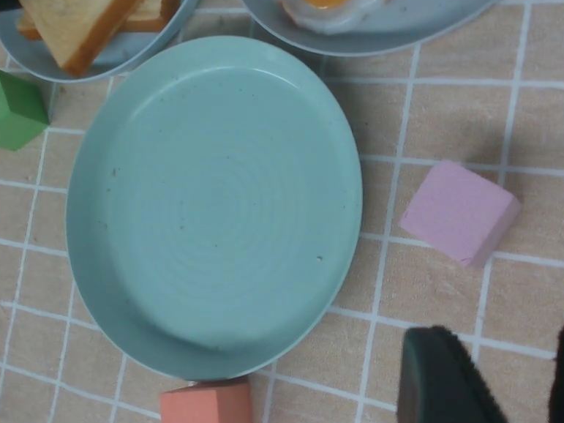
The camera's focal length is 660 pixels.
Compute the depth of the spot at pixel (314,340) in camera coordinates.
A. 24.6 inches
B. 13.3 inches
B
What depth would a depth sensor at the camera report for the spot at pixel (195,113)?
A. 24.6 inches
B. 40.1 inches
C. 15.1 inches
C
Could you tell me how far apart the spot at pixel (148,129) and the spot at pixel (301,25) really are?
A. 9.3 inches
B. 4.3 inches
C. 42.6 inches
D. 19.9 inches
B
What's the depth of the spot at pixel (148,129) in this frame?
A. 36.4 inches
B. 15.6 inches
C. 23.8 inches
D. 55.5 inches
B
